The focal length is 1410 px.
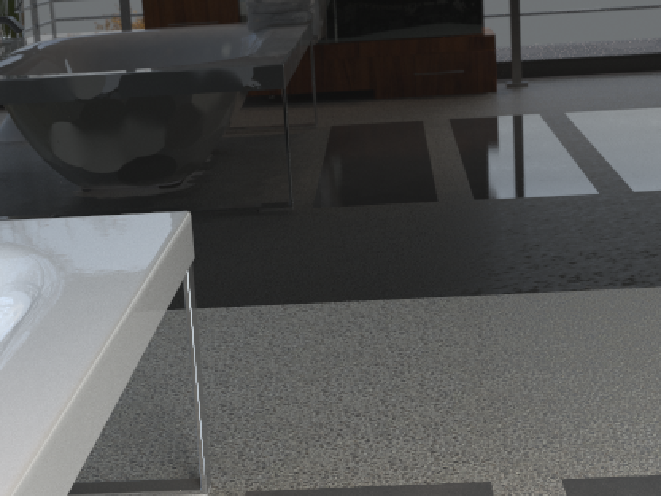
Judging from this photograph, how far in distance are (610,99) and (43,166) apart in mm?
1447

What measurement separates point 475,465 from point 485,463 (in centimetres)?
2

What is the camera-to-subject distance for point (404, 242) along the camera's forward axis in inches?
143

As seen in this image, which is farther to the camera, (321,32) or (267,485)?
(321,32)

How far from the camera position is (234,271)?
12.0ft

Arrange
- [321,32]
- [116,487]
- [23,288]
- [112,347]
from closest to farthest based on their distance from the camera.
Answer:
[112,347] → [23,288] → [116,487] → [321,32]

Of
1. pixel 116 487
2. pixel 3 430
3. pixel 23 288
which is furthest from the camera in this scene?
pixel 116 487

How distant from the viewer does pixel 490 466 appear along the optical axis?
254cm

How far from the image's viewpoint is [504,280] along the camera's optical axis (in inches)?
143

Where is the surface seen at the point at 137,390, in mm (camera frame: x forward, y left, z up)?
(3073, 422, -311)

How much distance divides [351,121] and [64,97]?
73cm

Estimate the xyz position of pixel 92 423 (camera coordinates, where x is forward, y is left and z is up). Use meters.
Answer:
(1.59, 0.27, -0.20)

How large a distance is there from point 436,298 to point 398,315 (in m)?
0.18

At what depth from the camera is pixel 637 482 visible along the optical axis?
7.99 ft

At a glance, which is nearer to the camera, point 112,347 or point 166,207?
point 112,347

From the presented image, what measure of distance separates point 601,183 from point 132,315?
1.98m

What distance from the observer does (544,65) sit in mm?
3508

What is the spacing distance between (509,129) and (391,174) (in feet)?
1.04

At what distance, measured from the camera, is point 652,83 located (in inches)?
138

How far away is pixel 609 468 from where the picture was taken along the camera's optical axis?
2.50 meters

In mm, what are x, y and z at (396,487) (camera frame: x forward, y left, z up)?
(2476, -116, -420)

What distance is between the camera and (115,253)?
2.14 meters
